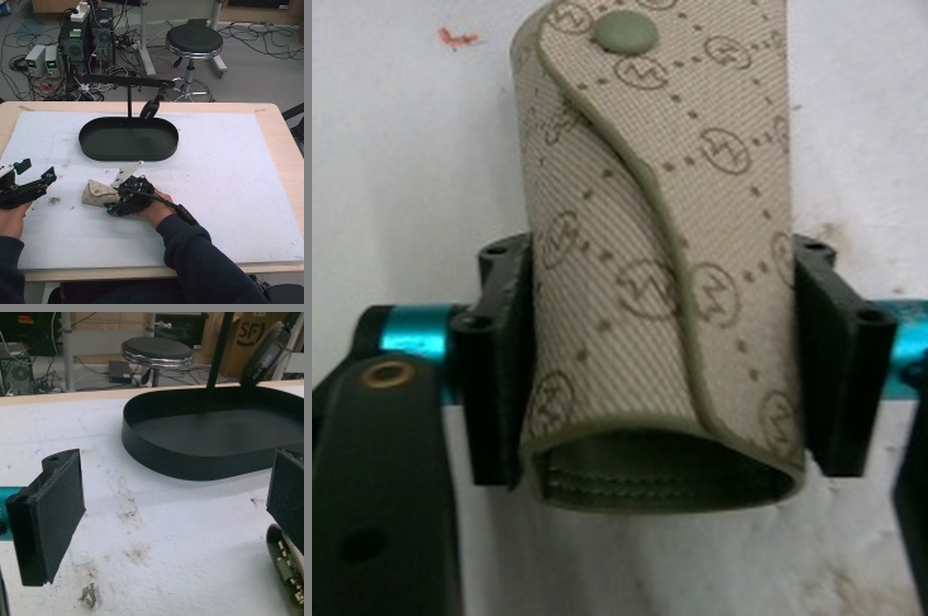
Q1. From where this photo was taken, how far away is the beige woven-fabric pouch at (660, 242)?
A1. 3.5 inches

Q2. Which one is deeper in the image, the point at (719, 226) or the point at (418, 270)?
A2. The point at (418, 270)

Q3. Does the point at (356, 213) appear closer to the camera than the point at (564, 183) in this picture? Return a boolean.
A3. False

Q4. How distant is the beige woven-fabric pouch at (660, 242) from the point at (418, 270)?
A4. 3.5 inches

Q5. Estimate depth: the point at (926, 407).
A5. 3.0 inches

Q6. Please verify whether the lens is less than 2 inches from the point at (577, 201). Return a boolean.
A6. False

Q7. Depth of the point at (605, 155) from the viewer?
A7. 3.7 inches

